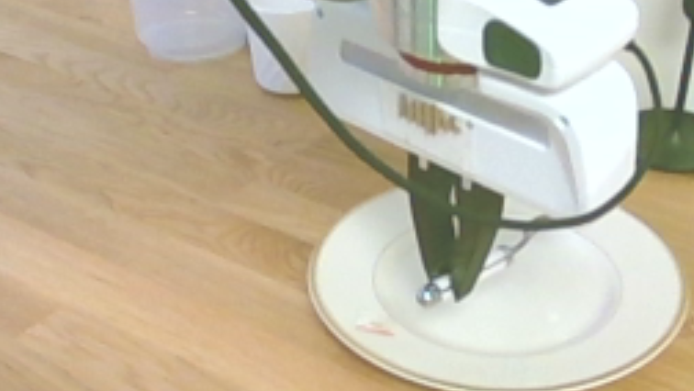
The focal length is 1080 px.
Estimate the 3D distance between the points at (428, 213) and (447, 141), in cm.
6.3
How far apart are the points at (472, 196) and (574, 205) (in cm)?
7.6
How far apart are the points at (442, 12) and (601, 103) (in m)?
0.083
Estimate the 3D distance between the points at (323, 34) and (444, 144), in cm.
9.4
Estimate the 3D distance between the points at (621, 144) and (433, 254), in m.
0.157
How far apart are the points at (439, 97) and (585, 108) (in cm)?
9.3
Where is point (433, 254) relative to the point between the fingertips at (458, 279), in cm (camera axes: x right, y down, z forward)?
-1.6, -1.4, -1.4
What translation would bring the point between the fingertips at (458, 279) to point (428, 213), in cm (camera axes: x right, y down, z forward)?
-2.0, -3.6, -3.1
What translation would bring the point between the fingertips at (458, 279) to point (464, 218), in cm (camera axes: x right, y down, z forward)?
-0.1, -3.1, -5.1
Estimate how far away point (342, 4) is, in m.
0.566
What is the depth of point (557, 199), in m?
0.530
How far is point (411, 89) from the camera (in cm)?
56.3
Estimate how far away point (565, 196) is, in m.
0.525
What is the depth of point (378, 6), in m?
0.514
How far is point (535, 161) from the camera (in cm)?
52.7
